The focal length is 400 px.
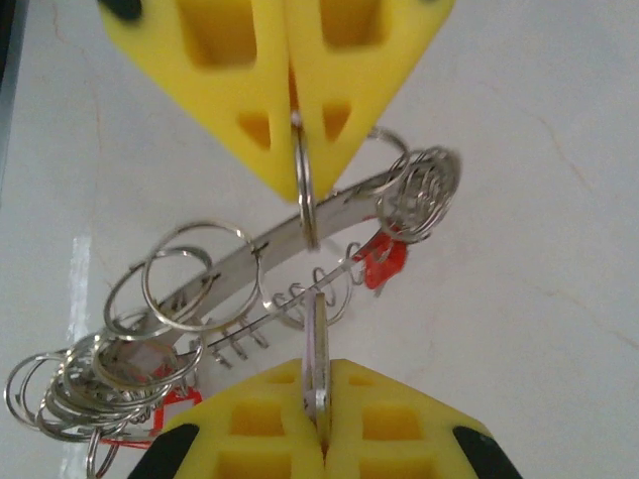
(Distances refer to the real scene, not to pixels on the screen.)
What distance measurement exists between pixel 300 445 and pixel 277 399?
1.4 cm

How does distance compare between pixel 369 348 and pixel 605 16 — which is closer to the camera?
pixel 369 348

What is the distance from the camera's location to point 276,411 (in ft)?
0.23

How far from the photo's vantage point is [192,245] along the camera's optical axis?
24.9 centimetres

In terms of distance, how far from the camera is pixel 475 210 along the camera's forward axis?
11.48 inches

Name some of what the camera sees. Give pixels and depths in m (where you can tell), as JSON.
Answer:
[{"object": "keys", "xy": [315, 340], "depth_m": 0.069}, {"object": "keyring", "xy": [251, 254]}]

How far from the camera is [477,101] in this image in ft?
1.10

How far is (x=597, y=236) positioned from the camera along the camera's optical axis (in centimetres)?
29.9

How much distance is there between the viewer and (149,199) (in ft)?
0.85

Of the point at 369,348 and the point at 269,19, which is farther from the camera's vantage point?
the point at 369,348

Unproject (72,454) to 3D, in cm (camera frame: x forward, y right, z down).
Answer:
(19.9, -12.5, 10.9)

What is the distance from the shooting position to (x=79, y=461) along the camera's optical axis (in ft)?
0.65

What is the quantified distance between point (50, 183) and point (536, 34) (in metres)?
0.44

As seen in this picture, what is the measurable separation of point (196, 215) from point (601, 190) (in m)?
0.32

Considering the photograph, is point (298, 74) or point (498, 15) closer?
point (298, 74)

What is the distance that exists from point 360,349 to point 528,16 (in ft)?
1.23

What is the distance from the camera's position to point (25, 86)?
277 millimetres

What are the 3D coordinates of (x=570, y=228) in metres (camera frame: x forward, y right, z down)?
(0.299, 0.191, -0.008)
